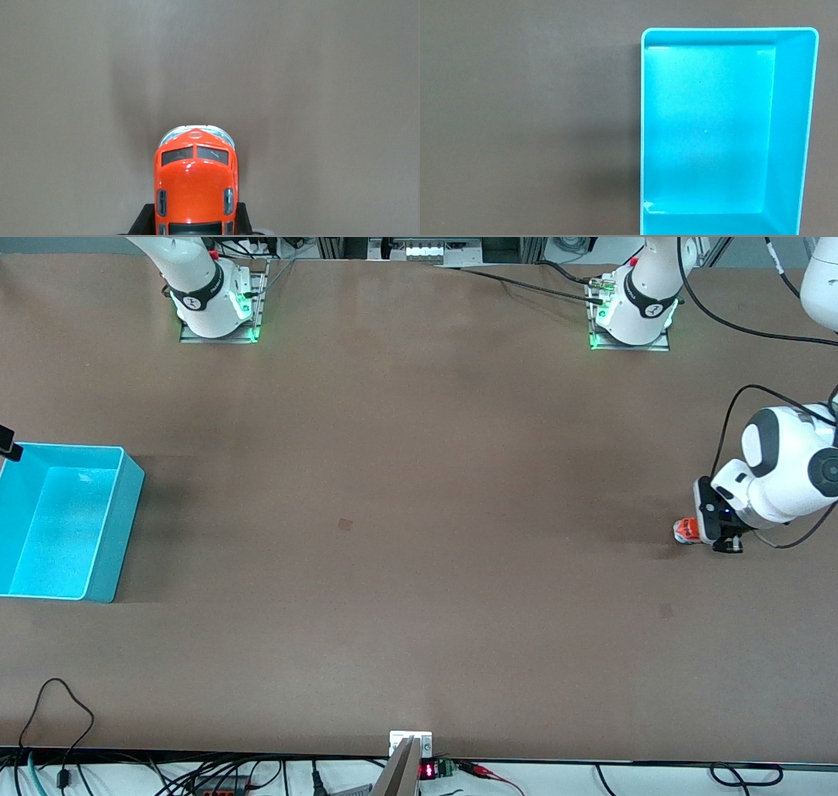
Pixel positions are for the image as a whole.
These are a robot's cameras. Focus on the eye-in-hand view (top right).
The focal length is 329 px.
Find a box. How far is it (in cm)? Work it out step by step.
Pixel: (793, 138)
Edges: (641, 136), (808, 137)
Size in pixels = √((808 − 641)² + (137 − 136)²) = 167 px
Physical size ≈ 25.4 cm
Distance from the camera = focal length × physical size / size in pixels = 329 × 25.4 / 167 = 50.0 cm
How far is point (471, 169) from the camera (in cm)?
57.6
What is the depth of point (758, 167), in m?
0.575
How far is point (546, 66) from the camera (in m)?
0.546
